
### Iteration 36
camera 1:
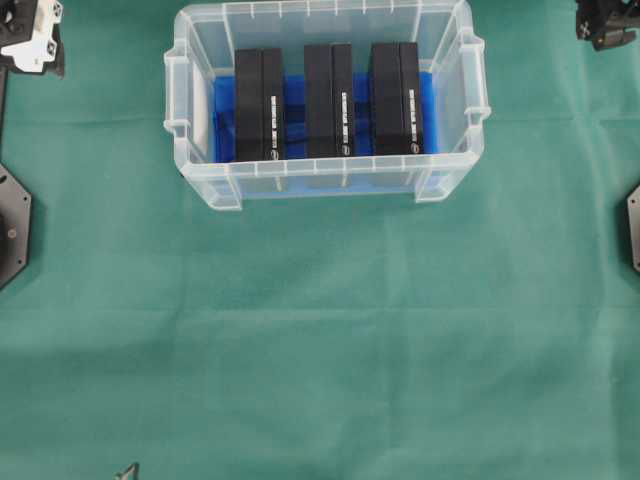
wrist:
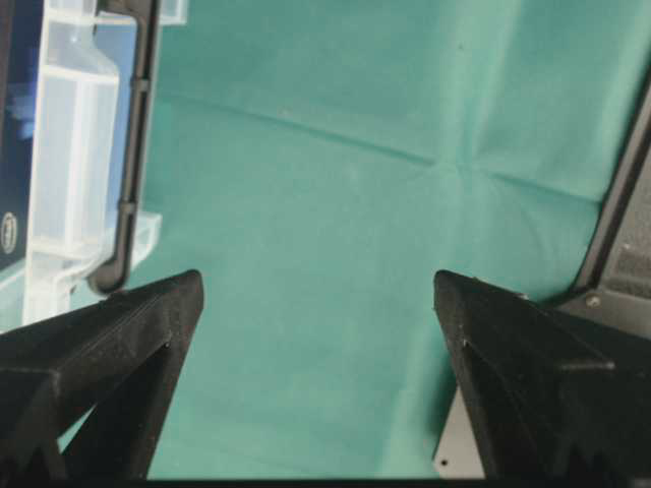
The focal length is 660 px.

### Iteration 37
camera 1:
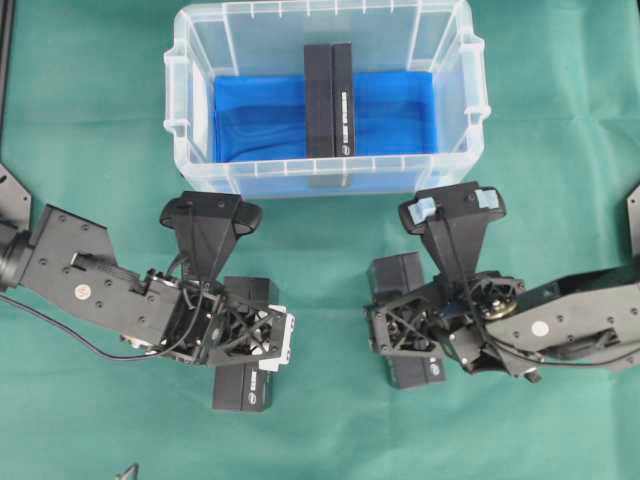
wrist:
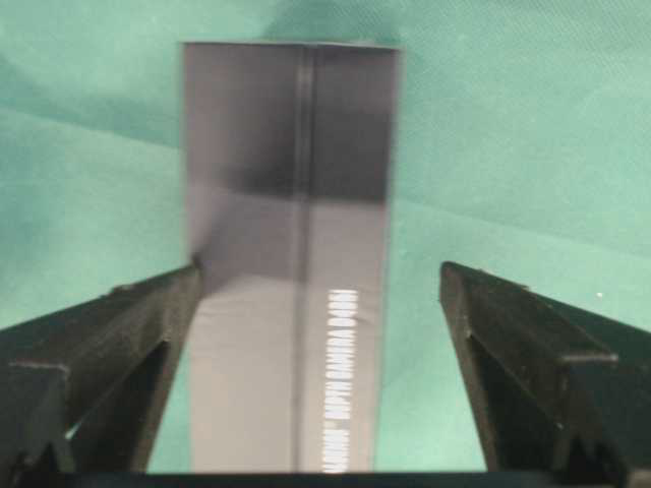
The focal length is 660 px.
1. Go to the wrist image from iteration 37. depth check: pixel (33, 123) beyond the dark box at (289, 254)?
yes
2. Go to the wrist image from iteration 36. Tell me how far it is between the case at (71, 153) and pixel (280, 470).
30.4 cm
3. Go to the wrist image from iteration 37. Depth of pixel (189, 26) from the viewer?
24.3 cm
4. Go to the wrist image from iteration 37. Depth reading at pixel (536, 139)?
23.9 cm
